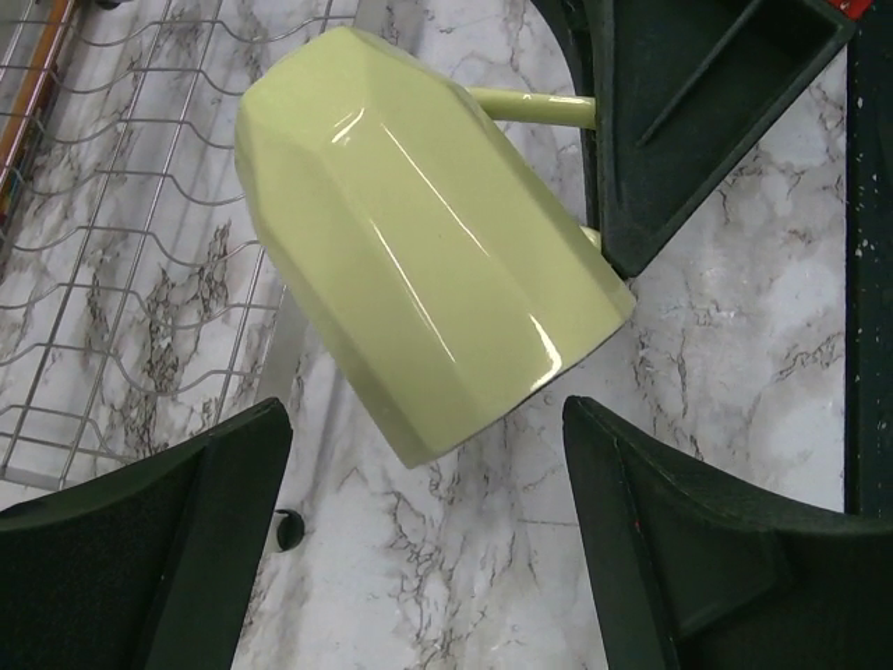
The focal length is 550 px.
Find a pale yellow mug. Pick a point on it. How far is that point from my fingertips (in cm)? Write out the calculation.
Where the fingertips would meet: at (425, 410), depth ≈ 14.9 cm
Pale yellow mug: at (419, 265), depth ≈ 13.1 cm
Ahead = object depth − fingertip depth = 13.1 − 14.9 = -1.8 cm
Right of the fingertips ≈ -0.1 cm
Down from the fingertips ≈ -3.7 cm
Total distance = √(ahead² + right² + down²) = √((-1.8)² + (-0.1)² + (-3.7)²) = 4.1 cm
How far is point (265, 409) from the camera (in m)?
0.13
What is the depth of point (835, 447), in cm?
26.8
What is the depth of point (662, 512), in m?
0.08
